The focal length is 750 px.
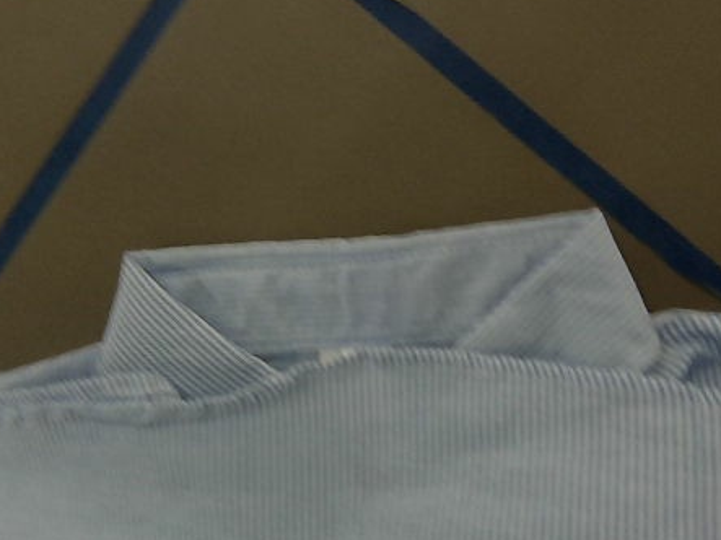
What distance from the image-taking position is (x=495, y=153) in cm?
25.3

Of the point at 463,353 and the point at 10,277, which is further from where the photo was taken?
the point at 10,277

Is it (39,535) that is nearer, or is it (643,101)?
(643,101)

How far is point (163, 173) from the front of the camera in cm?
27.5

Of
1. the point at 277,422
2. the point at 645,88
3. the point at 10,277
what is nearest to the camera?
the point at 645,88

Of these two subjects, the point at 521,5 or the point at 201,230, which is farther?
the point at 201,230

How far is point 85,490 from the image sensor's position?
0.276 metres

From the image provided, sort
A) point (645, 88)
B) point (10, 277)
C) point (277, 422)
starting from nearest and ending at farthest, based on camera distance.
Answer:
point (645, 88) < point (277, 422) < point (10, 277)

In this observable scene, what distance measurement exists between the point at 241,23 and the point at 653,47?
0.138 meters

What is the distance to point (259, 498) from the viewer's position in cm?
26.8

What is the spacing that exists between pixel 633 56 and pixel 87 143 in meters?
0.192

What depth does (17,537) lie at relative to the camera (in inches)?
11.08

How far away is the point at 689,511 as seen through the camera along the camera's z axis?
24.0 centimetres

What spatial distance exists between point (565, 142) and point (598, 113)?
0.014 m

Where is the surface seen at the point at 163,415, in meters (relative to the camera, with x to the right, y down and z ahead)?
(-0.071, 0.053, 0.271)

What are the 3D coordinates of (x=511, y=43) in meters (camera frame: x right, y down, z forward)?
(0.050, -0.074, 0.251)

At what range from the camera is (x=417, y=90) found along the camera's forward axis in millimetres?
257

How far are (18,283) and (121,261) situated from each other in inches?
1.69

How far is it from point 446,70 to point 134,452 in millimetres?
175

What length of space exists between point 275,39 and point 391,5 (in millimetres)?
41

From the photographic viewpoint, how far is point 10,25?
0.932 ft

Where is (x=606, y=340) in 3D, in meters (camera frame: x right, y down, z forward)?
(0.080, 0.023, 0.245)

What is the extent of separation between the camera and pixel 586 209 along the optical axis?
24.7cm
